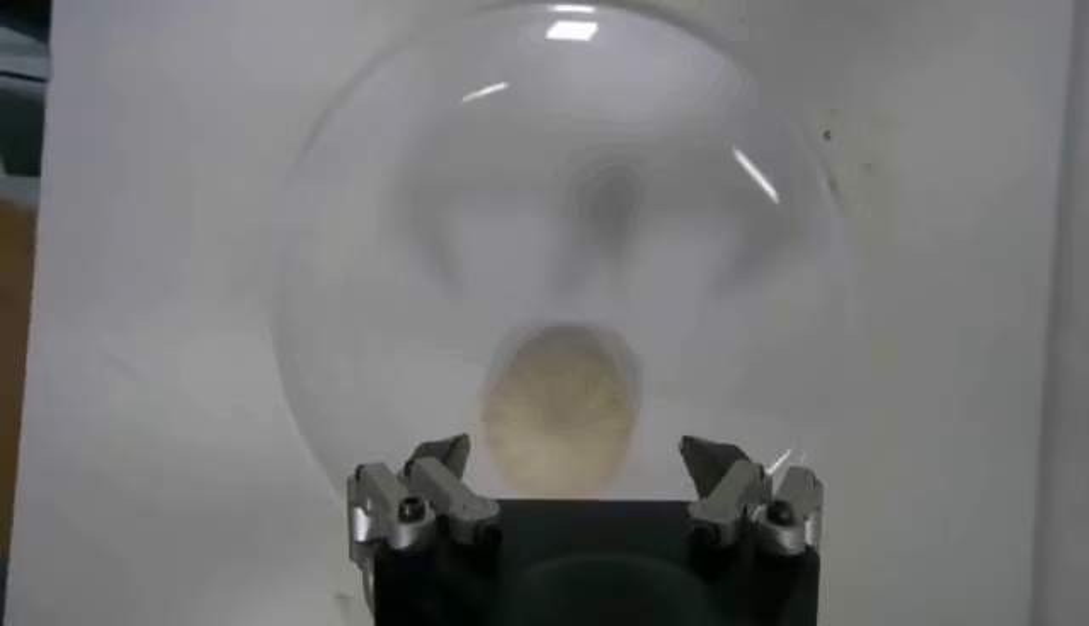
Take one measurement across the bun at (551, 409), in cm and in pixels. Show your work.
True span ≈ 8.6 cm
Endpoints: (484, 409), (633, 409)
Span in pixels = 633 − 484 = 149 px
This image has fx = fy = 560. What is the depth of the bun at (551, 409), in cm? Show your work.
Depth = focal length × true span ÷ span in pixels = 560 × 8.6 ÷ 149 = 32.3 cm
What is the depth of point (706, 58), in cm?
31.3
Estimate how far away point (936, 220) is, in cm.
33.5
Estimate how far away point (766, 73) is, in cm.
32.8
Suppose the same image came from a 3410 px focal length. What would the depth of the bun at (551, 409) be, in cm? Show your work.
Depth = focal length × true span ÷ span in pixels = 3410 × 8.6 ÷ 149 = 196.8 cm
